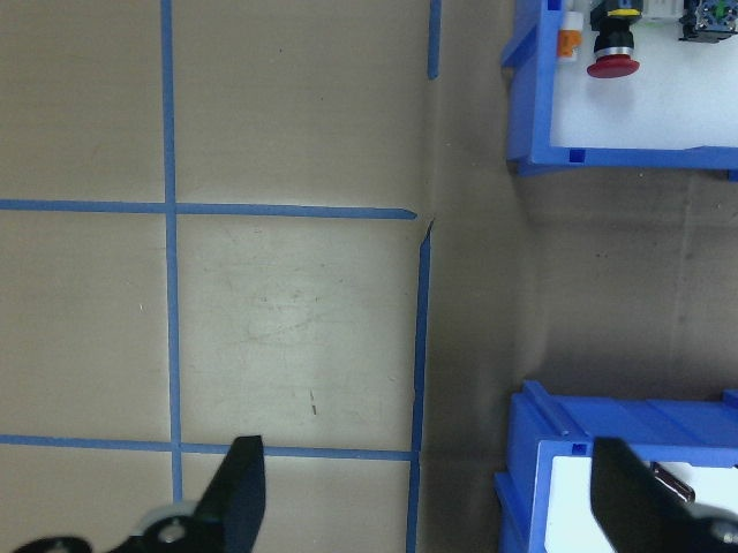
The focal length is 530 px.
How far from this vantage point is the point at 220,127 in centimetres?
48.1

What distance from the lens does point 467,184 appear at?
1.580ft

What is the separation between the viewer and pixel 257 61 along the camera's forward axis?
0.47m

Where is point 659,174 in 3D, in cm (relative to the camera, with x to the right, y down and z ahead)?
(25.4, -9.2, 47.5)

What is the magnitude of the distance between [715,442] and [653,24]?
0.34 meters

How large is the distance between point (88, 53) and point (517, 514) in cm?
54.7

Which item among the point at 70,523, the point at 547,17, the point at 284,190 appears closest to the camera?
the point at 547,17

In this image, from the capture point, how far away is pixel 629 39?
1.374 ft

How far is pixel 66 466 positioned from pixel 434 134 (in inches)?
19.13

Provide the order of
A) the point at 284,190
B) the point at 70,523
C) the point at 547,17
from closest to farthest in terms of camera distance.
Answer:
the point at 547,17, the point at 284,190, the point at 70,523

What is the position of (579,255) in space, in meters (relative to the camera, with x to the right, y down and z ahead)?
(0.188, -0.020, 0.488)

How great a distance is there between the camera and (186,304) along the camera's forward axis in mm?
506

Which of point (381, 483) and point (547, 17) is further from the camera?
point (381, 483)

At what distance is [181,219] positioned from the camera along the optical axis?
1.622 ft

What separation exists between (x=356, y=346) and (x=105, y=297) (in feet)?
0.80

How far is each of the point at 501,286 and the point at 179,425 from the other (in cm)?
34.0

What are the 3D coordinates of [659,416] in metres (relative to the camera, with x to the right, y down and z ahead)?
(0.246, 0.120, 0.459)

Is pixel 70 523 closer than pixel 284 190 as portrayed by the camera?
No

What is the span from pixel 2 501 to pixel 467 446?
0.48 meters

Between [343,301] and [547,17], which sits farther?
[343,301]

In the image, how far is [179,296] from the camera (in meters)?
0.51

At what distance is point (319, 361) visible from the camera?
0.51 meters

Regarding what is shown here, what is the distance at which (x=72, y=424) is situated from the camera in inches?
20.78
